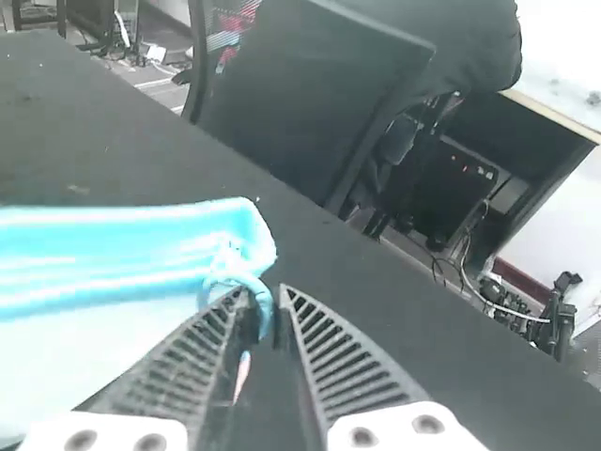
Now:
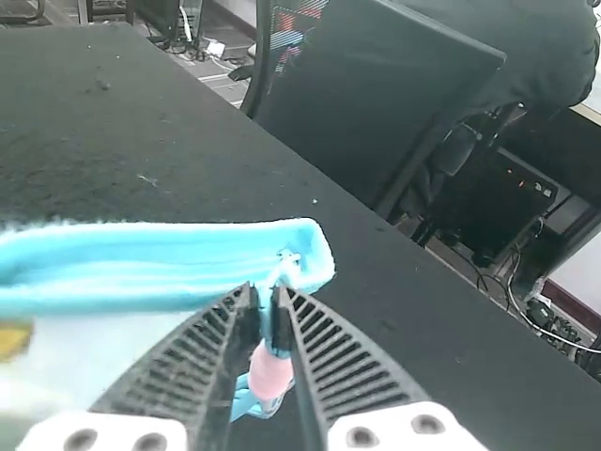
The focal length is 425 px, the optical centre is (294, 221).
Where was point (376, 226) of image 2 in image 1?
[322, 221]
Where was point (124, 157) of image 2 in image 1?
[53, 169]
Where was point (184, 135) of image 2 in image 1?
[118, 142]
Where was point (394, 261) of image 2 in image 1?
[342, 253]
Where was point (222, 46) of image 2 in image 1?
[163, 50]
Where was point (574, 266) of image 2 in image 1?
[520, 243]
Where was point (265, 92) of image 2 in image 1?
[205, 94]
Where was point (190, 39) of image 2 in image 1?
[128, 45]
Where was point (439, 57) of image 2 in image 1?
[373, 50]
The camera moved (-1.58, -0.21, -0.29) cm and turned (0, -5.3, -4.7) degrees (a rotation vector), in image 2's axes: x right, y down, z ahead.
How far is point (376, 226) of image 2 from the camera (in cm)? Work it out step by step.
Match in image 1: (322, 221)
Lens distortion: small
Without the rotation = (322, 221) rotated by (0, 5.3, 4.7) degrees = (362, 225)
Parallax in x = 362 - 376 = -14 px
Pixels from centre = 362 - 294 = 68 px
Depth = (focal length * move right - pixels from centre * move ahead) / parallax = (425 * (-1.58) - 68 * (-0.29)) / (-14) = (-671.5 - (-19.72)) / (-14) = -651.78 / (-14) = 46.6 cm
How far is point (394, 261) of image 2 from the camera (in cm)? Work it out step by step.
Match in image 1: (342, 253)
Lens distortion: small
Without the rotation = (342, 253) rotated by (0, 5.3, 4.7) degrees = (379, 259)
Parallax in x = 379 - 394 = -15 px
Pixels from centre = 379 - 294 = 85 px
Depth = (focal length * move right - pixels from centre * move ahead) / parallax = (425 * (-1.58) - 85 * (-0.29)) / (-15) = (-671.5 - (-24.65)) / (-15) = -646.85 / (-15) = 43.1 cm
